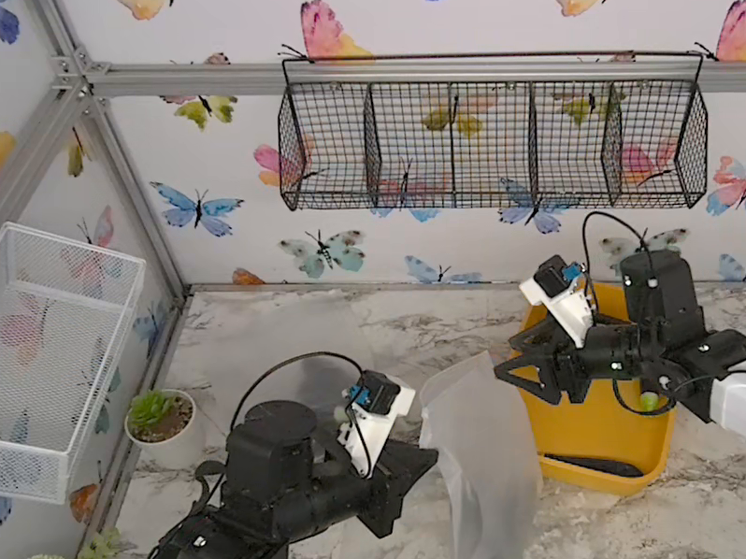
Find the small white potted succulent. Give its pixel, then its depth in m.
(156, 422), 0.947 m
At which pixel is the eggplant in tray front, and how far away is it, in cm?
(610, 467), 96.1 cm
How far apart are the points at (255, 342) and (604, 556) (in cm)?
66.1
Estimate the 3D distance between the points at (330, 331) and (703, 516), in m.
0.654
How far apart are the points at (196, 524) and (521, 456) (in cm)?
44.6
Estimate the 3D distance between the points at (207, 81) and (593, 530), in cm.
79.7
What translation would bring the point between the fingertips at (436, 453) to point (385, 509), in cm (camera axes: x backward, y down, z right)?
9.6, 3.7, -4.0
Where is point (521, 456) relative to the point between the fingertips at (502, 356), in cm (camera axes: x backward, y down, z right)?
-8.8, 12.8, 2.7
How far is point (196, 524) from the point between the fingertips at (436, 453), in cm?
25.4
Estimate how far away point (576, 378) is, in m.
0.737
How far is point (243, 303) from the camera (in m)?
1.218
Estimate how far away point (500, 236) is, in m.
1.194
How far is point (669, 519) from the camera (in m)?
0.959
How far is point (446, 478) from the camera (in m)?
0.730
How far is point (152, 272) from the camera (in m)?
1.198
